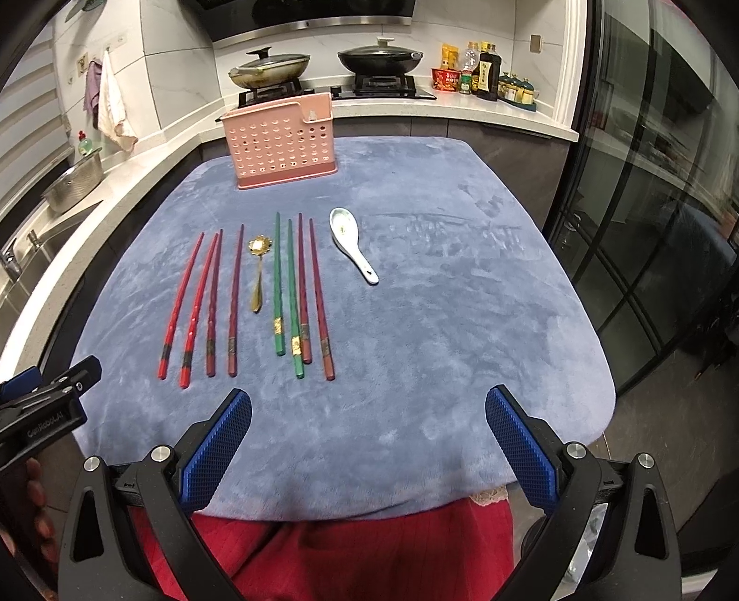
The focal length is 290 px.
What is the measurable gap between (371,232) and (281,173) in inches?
9.17

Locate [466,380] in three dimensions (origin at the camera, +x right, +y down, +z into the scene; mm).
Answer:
(82, 67, 228)

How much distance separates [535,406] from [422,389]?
0.336 ft

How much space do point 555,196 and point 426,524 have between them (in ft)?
4.082

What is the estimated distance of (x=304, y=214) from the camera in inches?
15.67

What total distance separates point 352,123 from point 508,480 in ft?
2.976

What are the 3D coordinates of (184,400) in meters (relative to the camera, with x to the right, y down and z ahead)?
(-0.174, 0.092, 0.220)

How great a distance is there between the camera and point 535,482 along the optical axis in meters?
0.062

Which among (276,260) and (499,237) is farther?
(499,237)

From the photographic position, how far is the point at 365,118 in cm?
75.1

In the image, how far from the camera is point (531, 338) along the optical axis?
0.828 feet

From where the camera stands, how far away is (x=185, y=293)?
1.007ft

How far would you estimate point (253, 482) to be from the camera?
17.7 cm

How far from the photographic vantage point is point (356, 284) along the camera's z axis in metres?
0.305

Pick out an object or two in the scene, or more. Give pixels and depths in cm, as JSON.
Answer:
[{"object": "blue-grey cloth", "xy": [437, 324], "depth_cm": 26.8}, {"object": "pink perforated utensil holder", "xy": [282, 139], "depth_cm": 41.4}, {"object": "white ceramic spoon", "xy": [352, 242], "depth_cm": 33.9}, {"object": "gold spoon", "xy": [258, 272], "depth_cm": 32.2}]

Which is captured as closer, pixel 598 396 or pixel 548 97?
pixel 598 396

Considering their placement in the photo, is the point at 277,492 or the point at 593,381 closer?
the point at 277,492

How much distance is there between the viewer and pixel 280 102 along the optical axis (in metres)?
0.406
